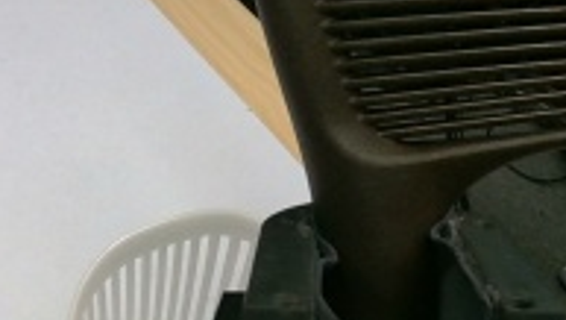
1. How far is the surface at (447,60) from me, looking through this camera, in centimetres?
8.0
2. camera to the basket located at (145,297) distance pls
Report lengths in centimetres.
25.0
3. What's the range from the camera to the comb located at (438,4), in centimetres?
7.8
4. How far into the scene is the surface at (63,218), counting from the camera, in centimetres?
34.3
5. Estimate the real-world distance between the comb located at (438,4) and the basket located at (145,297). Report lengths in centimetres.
20.0
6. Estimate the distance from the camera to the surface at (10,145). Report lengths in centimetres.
37.3
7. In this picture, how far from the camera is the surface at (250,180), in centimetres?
39.8
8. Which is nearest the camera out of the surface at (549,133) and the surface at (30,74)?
surface at (549,133)
